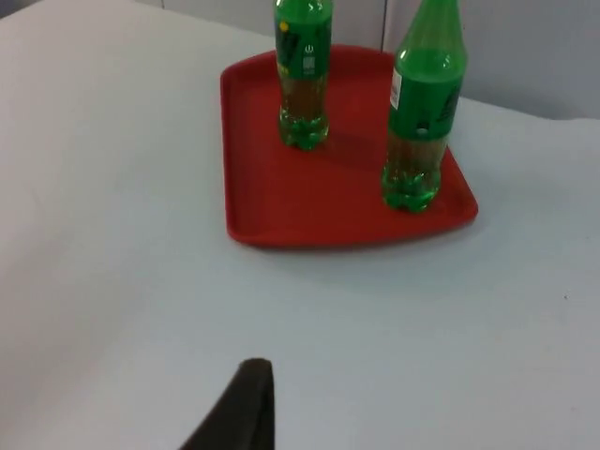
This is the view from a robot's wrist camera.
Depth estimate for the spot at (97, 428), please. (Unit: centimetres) Around 43.4 cm.
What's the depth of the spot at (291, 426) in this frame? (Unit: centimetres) Around 43.0 cm.
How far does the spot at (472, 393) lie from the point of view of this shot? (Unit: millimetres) Around 445 mm.
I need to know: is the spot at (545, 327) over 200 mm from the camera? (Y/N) Y.
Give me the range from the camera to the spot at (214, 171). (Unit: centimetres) Around 65.7 cm.
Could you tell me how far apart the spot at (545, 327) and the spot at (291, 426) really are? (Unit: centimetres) Around 23.2 cm.
